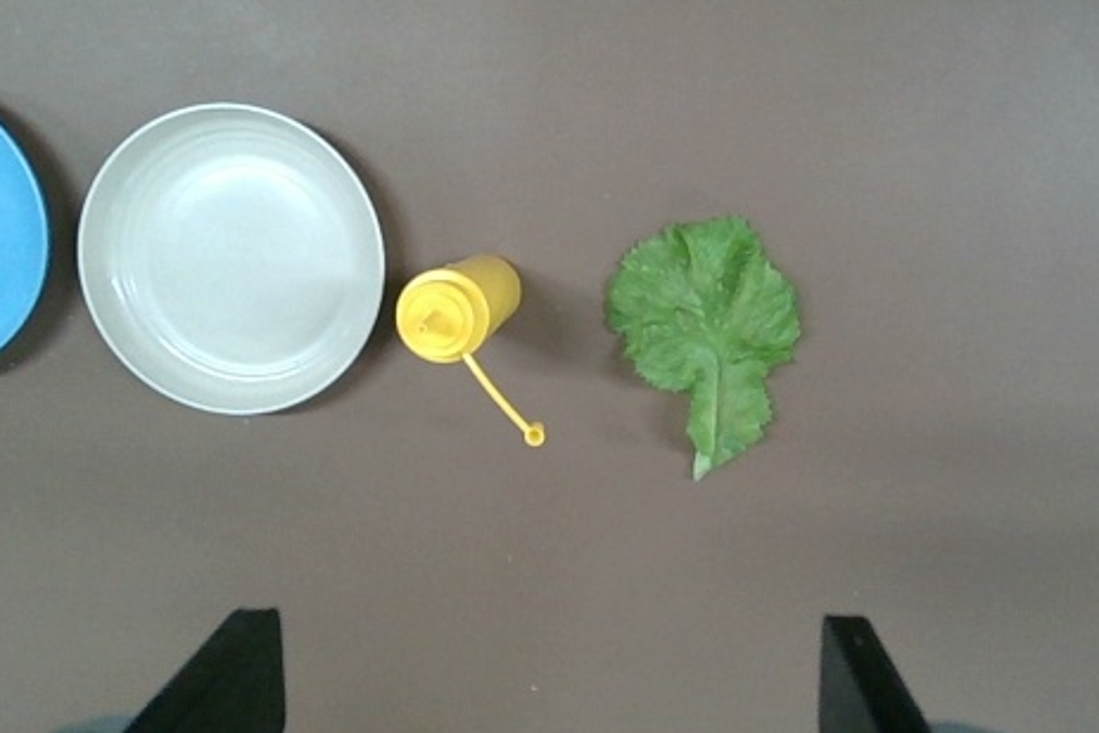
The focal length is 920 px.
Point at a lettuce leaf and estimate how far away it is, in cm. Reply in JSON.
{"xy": [701, 309], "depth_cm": 58.7}
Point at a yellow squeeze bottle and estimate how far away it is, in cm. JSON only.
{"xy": [454, 304], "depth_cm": 45.2}
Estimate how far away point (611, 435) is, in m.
0.615
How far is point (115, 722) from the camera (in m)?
0.652
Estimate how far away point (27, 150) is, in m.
0.601
